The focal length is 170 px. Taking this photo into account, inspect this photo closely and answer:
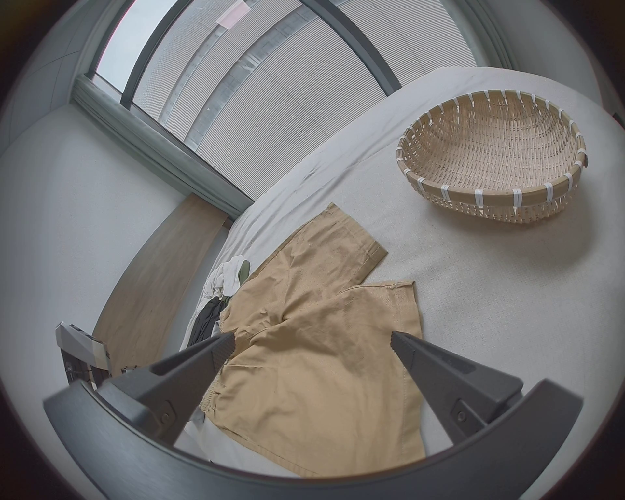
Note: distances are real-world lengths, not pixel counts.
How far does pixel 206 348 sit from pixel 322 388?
192mm

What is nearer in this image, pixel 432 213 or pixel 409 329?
pixel 409 329

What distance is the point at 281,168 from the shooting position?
121.7 centimetres

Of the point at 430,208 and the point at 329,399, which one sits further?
the point at 430,208

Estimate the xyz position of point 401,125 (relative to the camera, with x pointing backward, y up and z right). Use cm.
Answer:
(-40.0, 37.9, 27.3)

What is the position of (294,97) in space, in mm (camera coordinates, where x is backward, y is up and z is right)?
(-867, 1010, -118)

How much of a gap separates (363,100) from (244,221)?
115.2 cm

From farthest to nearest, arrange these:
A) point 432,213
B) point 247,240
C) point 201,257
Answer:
point 201,257 > point 247,240 > point 432,213

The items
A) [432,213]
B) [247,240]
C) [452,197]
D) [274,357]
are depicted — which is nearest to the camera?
[452,197]

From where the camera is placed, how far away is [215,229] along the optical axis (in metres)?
1.251

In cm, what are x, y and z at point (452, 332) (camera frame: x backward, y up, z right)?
(-12.1, -7.9, 13.5)

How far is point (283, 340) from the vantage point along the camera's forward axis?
0.253 metres

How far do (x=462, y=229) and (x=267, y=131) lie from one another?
1.301 meters

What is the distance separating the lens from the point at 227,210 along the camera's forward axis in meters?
1.360

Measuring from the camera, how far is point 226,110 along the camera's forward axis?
2.954 feet

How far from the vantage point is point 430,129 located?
0.221m

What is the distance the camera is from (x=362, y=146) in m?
0.503

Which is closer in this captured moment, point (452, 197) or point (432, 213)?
point (452, 197)

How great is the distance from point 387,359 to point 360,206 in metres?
0.275

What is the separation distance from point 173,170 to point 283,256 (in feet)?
4.418

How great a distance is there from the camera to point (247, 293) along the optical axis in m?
0.412

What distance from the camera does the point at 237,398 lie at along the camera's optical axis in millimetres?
262

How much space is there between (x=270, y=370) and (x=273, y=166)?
4.283 ft
